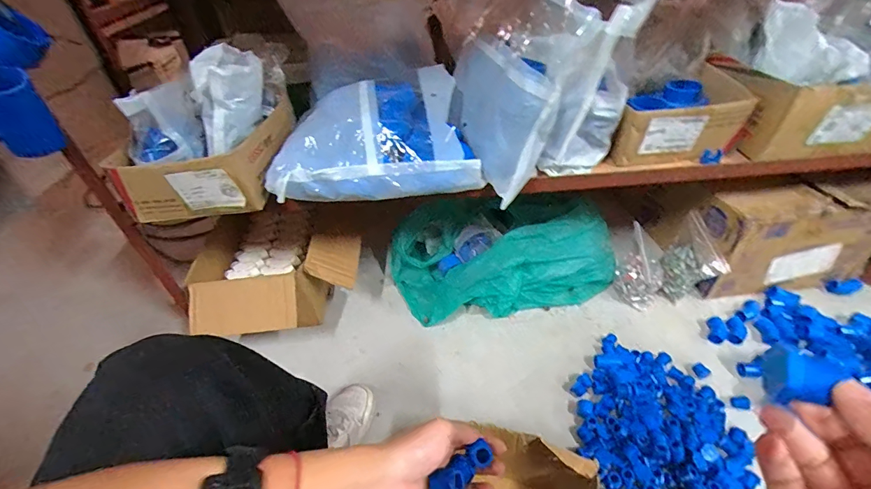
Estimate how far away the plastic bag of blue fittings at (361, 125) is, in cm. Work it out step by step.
Edge pixels: (267, 190), (479, 161)
Actual size ~ 36.4 cm
Size in pixels = sqrt((479 - 267)**2 + (190 - 161)**2) = 214 px
Focal length ~ 410 px
Distance = focal length * actual size / size in pixels = 410 * 36.4 / 214 = 69.7 cm
